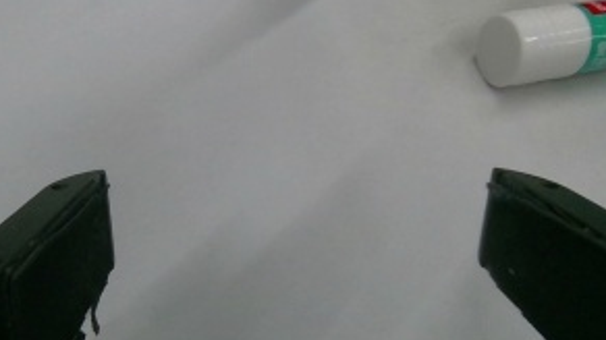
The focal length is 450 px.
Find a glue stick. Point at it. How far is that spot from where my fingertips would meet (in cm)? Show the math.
Where the fingertips would meet: at (287, 196), depth ≈ 11.4 cm
Glue stick: at (555, 42), depth ≈ 14.8 cm
Ahead = object depth - fingertip depth = 14.8 - 11.4 = 3.4 cm
Right of the fingertips ≈ 9.2 cm
Down from the fingertips ≈ -4.9 cm
Total distance = √(ahead² + right² + down²) = √(3.4² + 9.2² + (-4.9)²) = 11.0 cm
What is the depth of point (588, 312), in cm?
6.9
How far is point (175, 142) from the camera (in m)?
0.154
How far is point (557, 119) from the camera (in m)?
0.160
